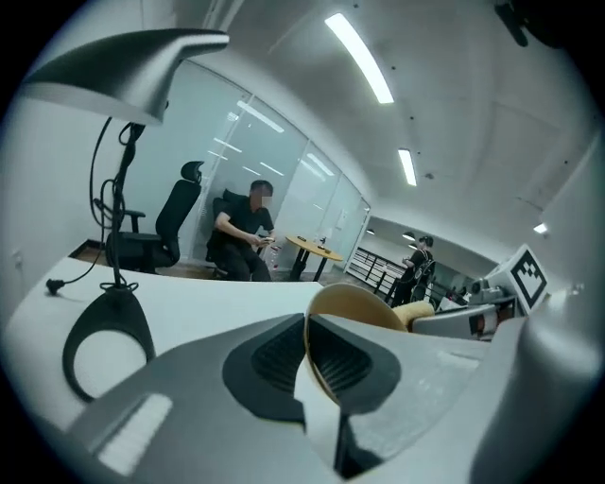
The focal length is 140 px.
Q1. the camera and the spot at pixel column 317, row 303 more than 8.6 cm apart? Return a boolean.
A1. True

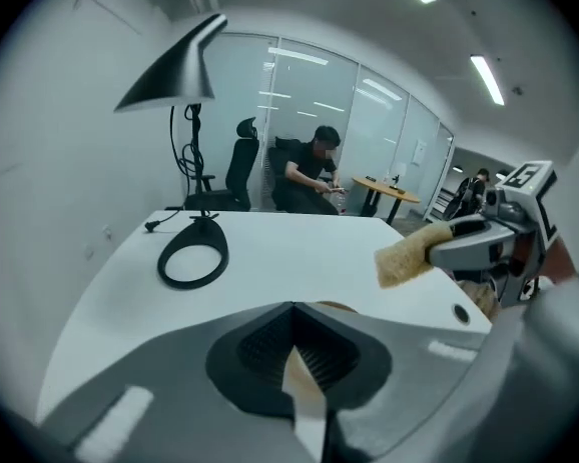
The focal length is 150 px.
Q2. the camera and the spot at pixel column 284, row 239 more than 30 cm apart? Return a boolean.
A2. True

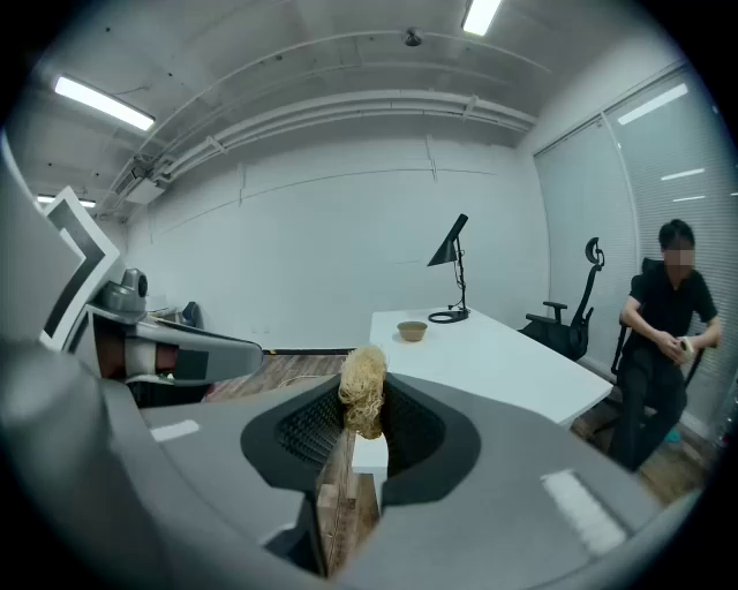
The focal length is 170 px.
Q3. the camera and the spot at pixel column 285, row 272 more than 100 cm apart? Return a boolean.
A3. True

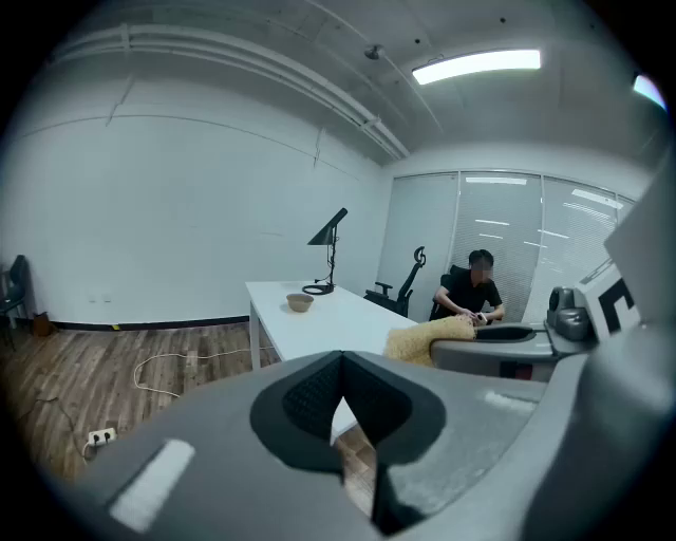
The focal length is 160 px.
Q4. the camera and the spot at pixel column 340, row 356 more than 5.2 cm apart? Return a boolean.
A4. True

